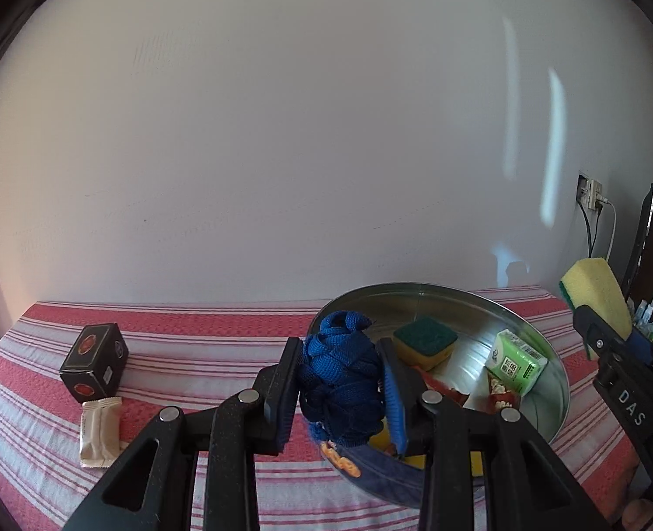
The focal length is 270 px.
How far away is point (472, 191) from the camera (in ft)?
1.29

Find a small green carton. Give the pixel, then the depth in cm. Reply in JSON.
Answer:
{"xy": [515, 362], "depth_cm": 22.2}

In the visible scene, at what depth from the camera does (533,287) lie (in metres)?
0.49

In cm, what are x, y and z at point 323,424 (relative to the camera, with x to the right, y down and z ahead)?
(-0.2, 6.3, 9.4)

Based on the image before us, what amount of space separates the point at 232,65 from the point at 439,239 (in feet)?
1.35

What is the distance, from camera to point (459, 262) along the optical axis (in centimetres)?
44.3

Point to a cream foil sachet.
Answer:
(99, 430)

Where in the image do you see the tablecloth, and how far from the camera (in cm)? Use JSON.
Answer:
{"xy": [195, 338], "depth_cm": 31.0}

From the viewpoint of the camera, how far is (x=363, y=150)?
1.125 ft

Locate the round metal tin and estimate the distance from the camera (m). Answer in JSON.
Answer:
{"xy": [554, 361], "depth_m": 0.188}

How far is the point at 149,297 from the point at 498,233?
2.065 ft

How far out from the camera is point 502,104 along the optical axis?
335 mm

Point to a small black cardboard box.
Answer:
[94, 362]

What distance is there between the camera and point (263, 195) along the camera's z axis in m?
0.35

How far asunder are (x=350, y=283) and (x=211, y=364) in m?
0.24

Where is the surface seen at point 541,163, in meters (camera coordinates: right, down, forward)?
(0.438, -0.218, 0.391)

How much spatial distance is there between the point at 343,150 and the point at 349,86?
93mm

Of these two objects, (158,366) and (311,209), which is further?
(311,209)

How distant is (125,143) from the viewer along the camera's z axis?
274mm

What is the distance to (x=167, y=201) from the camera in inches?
12.68

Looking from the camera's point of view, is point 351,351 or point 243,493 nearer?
point 243,493

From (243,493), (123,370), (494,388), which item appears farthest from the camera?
(123,370)
